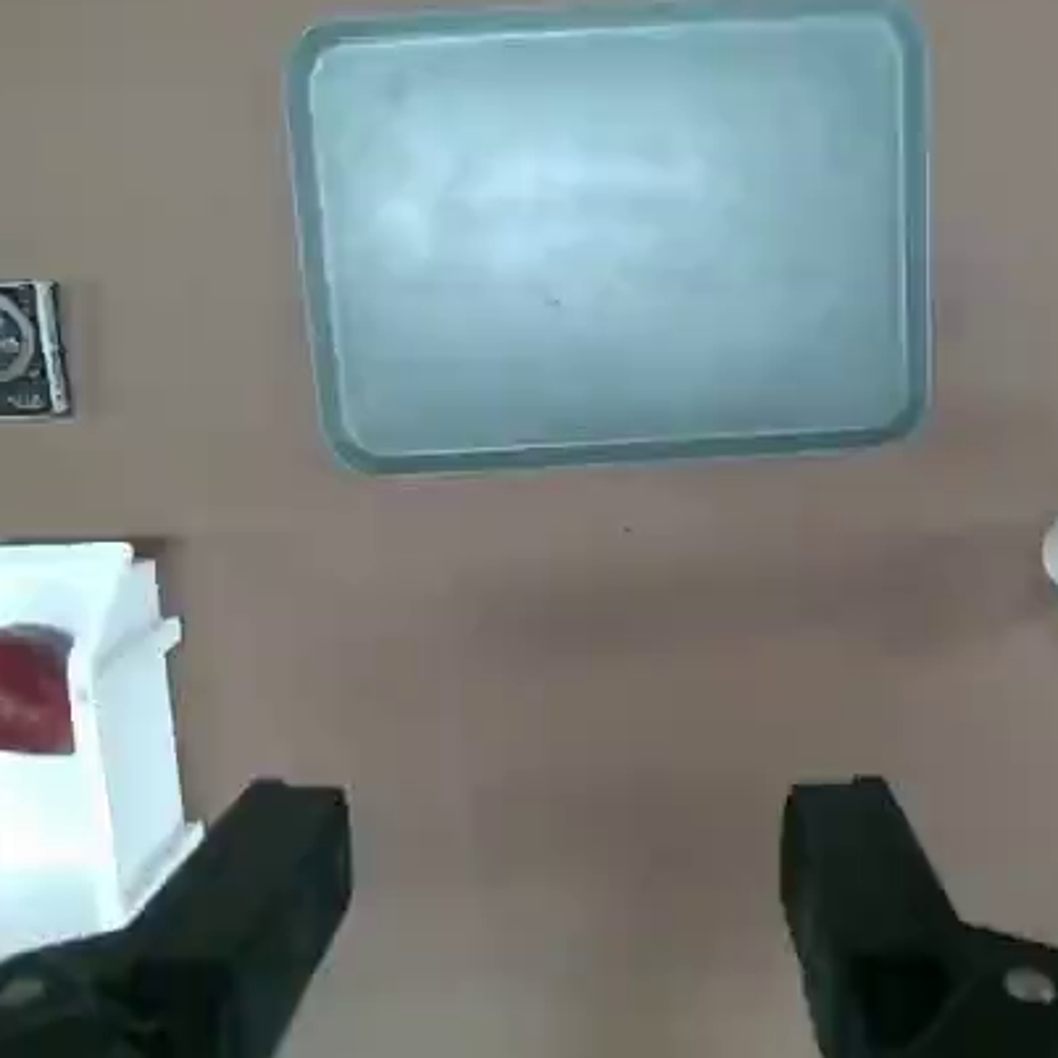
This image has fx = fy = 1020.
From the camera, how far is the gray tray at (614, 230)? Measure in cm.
57.2 cm

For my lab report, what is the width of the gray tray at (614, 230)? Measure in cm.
25.0 cm

